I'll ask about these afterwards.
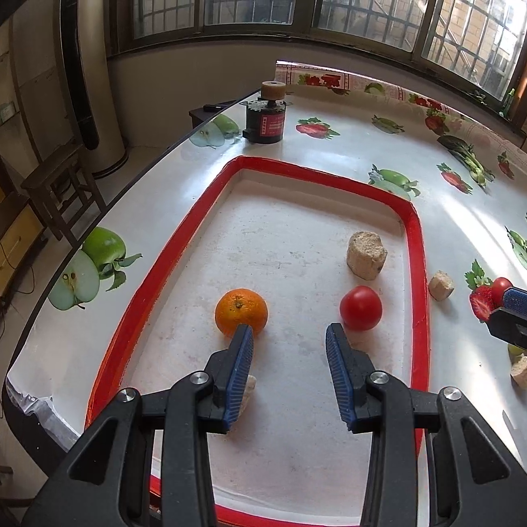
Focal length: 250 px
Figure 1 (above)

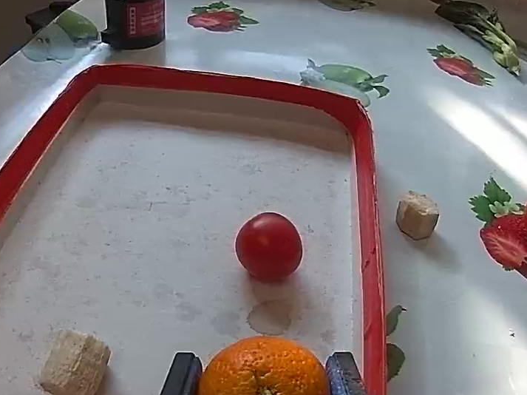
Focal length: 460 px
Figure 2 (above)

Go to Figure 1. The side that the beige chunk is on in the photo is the right.
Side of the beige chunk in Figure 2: left.
